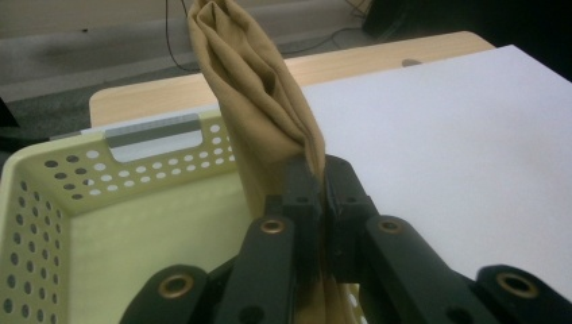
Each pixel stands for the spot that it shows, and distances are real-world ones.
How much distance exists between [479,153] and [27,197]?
0.50 meters

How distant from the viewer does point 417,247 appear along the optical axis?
2.42 inches

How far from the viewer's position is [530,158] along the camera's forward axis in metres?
0.40

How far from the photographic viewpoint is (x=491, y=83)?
0.51 meters

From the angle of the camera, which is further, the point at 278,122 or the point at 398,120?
the point at 398,120

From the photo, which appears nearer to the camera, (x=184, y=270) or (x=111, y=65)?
(x=184, y=270)

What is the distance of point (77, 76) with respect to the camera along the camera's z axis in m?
1.27

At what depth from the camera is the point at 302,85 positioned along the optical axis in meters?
0.47

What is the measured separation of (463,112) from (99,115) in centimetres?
52.5

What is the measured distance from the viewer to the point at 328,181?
0.302 feet

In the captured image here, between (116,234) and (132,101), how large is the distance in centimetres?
21.0

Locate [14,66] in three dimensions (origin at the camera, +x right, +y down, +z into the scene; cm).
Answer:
(-117.3, -41.0, 125.8)

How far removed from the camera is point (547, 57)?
0.86 meters

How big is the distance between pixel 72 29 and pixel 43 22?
0.273 ft

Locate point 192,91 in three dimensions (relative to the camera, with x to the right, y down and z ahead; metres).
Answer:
(-0.138, -0.104, 0.433)

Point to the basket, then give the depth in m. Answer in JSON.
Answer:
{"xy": [61, 188], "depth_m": 0.252}

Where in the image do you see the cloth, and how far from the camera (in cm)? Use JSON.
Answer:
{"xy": [252, 87], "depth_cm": 11.1}

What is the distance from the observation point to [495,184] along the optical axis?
367 mm

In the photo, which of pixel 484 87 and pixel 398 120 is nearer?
pixel 398 120
